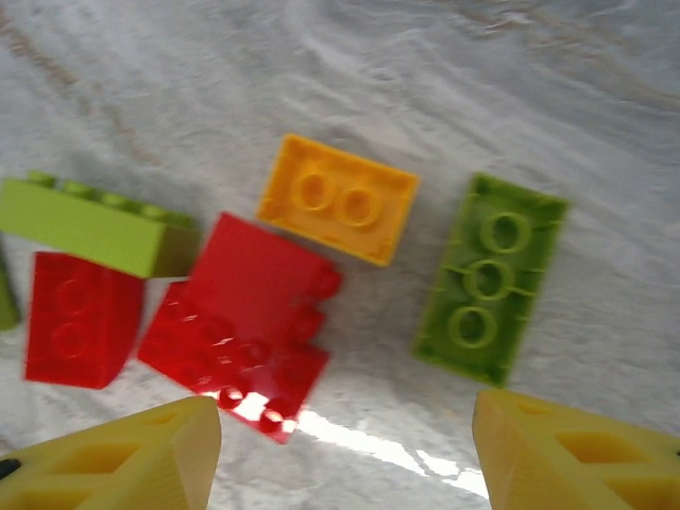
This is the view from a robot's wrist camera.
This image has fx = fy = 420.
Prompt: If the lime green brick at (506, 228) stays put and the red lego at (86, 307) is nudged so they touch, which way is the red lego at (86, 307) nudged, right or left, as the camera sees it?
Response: right

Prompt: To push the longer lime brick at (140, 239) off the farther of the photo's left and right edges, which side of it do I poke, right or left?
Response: left

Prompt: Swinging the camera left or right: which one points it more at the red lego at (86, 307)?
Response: left

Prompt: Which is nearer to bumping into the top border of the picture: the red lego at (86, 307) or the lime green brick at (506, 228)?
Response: the lime green brick

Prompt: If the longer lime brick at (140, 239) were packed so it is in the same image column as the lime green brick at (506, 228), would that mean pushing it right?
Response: yes

